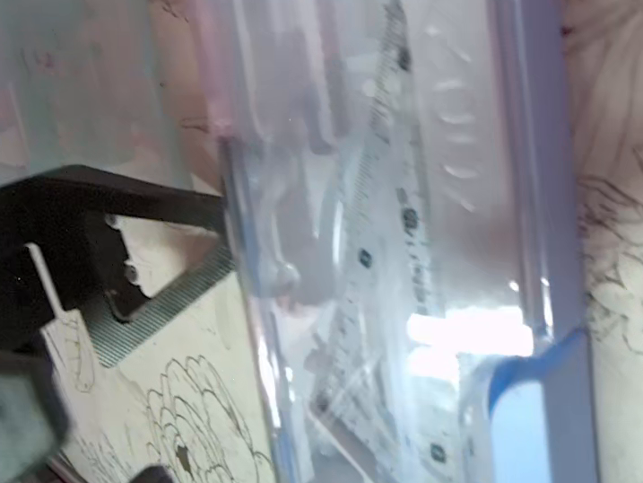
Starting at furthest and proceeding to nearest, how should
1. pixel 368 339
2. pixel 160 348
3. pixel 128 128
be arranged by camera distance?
1. pixel 160 348
2. pixel 128 128
3. pixel 368 339

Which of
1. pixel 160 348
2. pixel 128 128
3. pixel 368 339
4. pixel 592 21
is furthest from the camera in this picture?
pixel 160 348

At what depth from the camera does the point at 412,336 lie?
5.35 inches

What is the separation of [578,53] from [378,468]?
0.347 ft

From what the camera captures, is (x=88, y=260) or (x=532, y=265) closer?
(x=532, y=265)

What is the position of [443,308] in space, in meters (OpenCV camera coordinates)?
(0.026, 0.013, 0.127)

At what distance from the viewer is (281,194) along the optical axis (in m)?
0.160

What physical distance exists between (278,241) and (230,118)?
33 mm

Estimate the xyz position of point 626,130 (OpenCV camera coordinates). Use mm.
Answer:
(57, -19, 103)

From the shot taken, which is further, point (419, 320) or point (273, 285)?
point (273, 285)

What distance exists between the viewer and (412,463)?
148mm

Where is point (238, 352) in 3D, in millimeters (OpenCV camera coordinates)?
(-29, 38, 251)

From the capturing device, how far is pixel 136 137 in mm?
266

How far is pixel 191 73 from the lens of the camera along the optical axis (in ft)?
0.720

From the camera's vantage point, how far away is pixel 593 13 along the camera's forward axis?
0.102m

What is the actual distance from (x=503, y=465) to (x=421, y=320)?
3.2cm

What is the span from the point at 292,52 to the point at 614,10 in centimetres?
7.3

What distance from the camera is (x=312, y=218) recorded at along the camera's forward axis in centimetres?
15.3

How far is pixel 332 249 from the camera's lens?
0.150m

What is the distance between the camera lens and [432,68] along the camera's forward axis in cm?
11.1

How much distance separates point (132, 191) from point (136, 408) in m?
0.173

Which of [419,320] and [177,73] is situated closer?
[419,320]

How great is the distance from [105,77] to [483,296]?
0.698 feet
